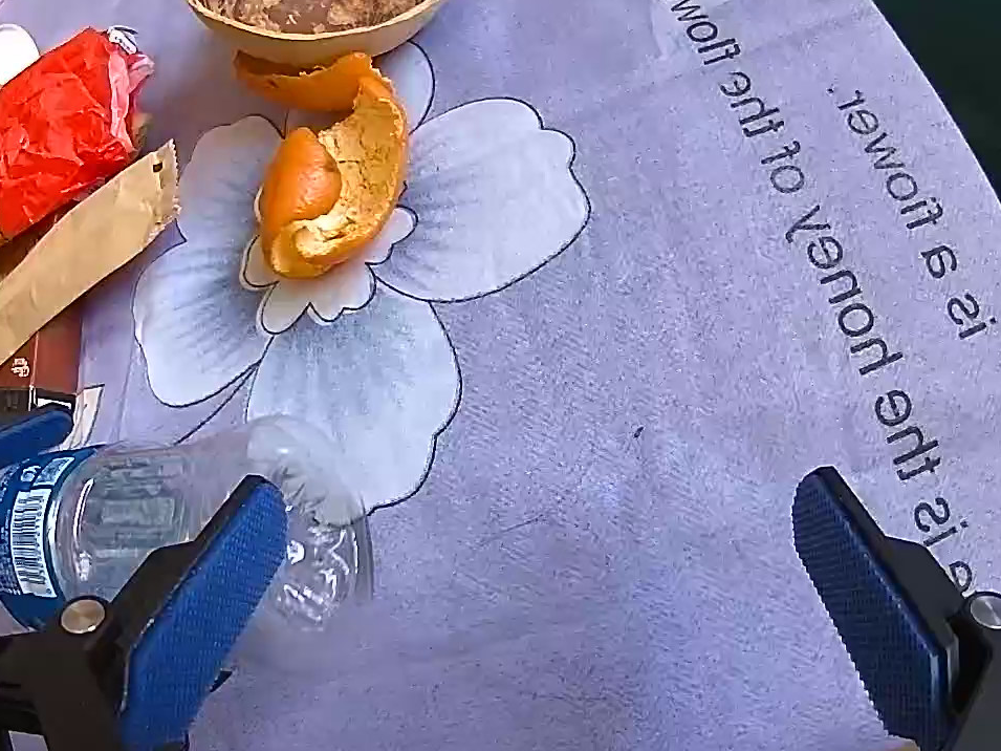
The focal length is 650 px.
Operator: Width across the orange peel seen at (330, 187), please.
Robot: approx. 5.6 cm
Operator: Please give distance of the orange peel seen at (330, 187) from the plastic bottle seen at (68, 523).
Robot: approx. 12.1 cm
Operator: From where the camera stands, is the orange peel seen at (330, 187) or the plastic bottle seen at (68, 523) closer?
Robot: the plastic bottle
